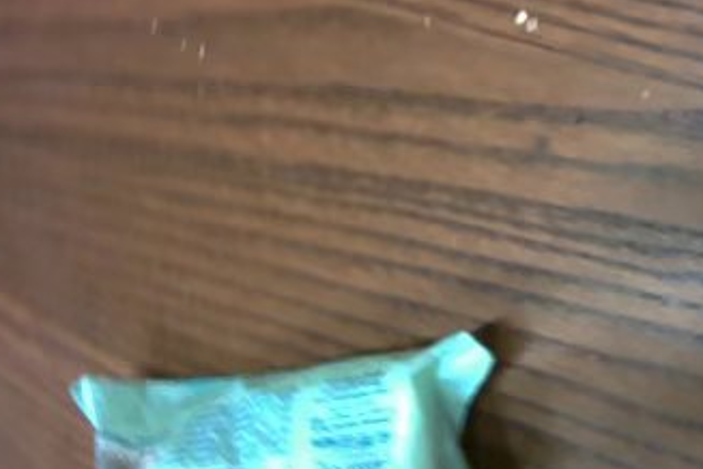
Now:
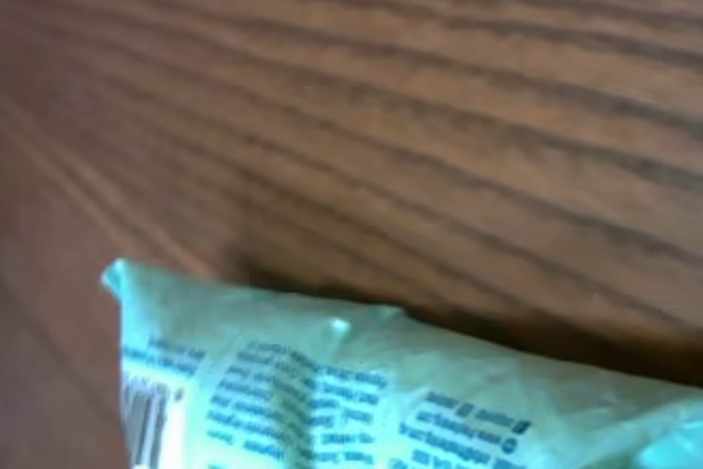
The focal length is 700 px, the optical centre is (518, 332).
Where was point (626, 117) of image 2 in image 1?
[414, 247]
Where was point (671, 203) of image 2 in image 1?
[439, 288]
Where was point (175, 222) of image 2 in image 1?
[89, 328]
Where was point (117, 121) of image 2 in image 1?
[34, 257]
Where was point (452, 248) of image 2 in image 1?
[319, 323]
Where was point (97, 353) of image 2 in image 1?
out of view
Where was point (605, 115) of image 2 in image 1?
[403, 247]
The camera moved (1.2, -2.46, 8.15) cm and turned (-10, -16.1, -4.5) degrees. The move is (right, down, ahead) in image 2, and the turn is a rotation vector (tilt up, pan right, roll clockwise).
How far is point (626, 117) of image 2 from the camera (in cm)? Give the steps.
Match in image 1: (414, 247)
Lens distortion: small
With the camera's turn undone = (414, 247) rotated by (10, 16.1, 4.5) degrees = (624, 118)
Parallax in x = 624 − 626 = -2 px, too small to triangulate
Depth ≈ 8.6 cm
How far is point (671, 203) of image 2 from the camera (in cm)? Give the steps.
Match in image 1: (439, 288)
Lens distortion: small
With the camera's turn undone = (439, 288) rotated by (10, 16.1, 4.5) degrees = (647, 163)
Parallax in y = 163 − 203 = -40 px
Pixels from centre = 163 − 332 = -169 px
Depth = (focal length × move down − pixels from centre × move ahead) ÷ parallax = (700 × (-2.46) − (-169) × 8.15) ÷ (-40) = (-1722 − (-1377.35)) ÷ (-40) = -344.65 ÷ (-40) = 8.6 cm
